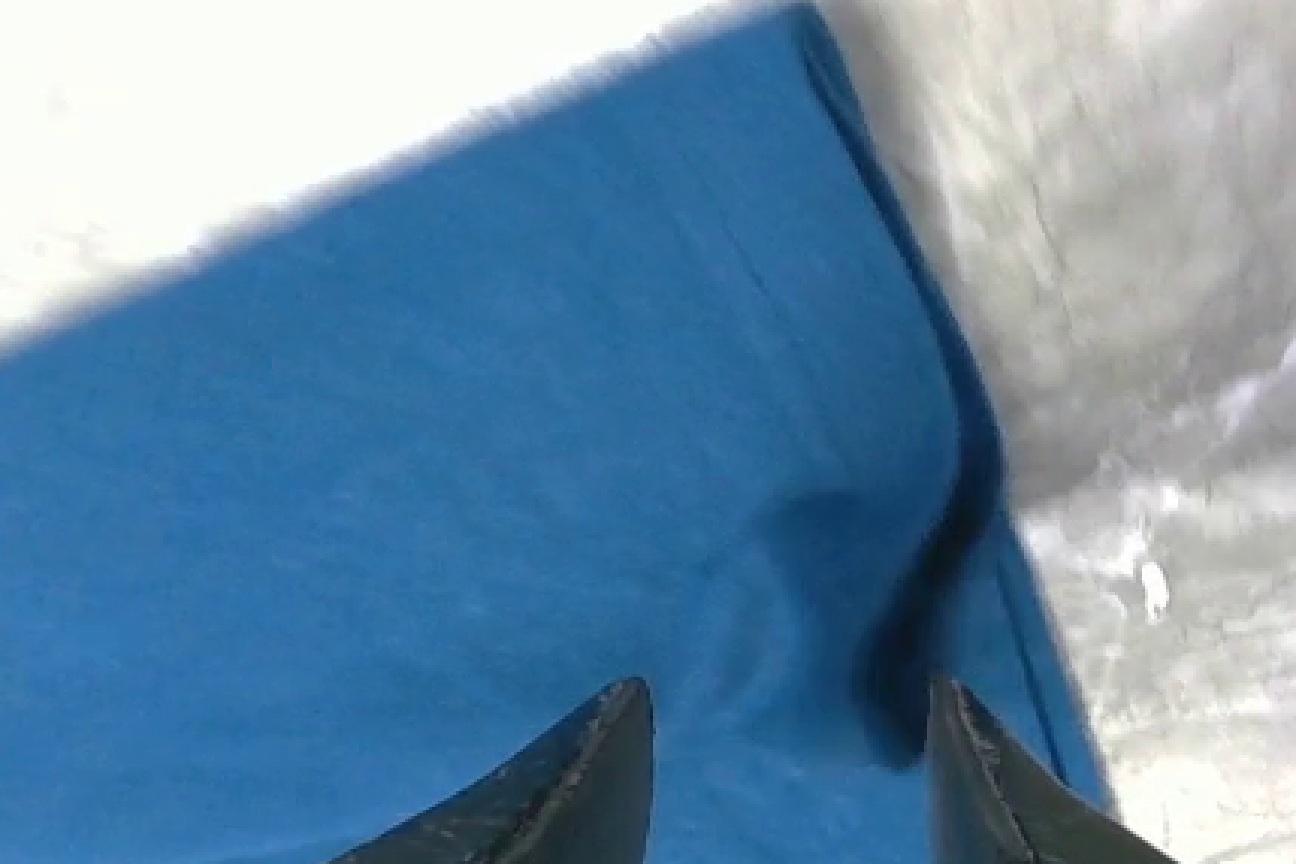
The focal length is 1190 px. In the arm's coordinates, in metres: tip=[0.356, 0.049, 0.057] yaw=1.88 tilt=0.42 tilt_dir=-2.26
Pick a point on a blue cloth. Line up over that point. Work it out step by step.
Blue cloth: at (605, 397)
Spot straight below the gripper: (859, 552)
Gap right in the image ~ -0.039 m
Gap up in the image ~ 0.023 m
Image right, in the arm's axes = (cos(yaw), sin(yaw)) = (cos(1.88), sin(1.88)) = (-0.304, 0.953)
Image up, in the arm's axes = (-sin(yaw), cos(yaw)) = (-0.953, -0.304)
Move = gap right * image right + gap up * image up = -0.039 * (-0.304, 0.953) + 0.023 * (-0.953, -0.304) = (-0.010, -0.044) m
Target = tip + move = (0.356, 0.049) + (-0.010, -0.044) = (0.346, 0.005) m
Length of the move = sqrt((-0.010)**2 + (-0.044)**2) = 0.045 m
Lined up before the move (within 0.02 m)? 0.045 >= 0.02, so no
